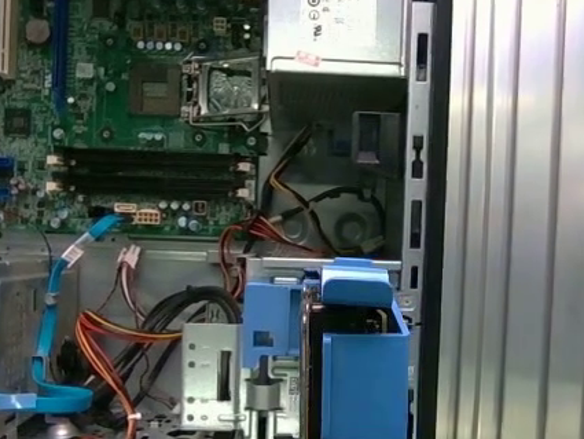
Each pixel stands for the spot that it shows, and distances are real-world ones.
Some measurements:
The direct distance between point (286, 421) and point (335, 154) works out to 23.4 centimetres.
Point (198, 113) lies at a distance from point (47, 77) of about 12.5 centimetres.
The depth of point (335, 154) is 45.7 centimetres.
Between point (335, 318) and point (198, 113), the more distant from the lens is point (198, 113).
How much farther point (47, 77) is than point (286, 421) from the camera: 15.0 centimetres.
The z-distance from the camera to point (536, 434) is 46.0 centimetres.
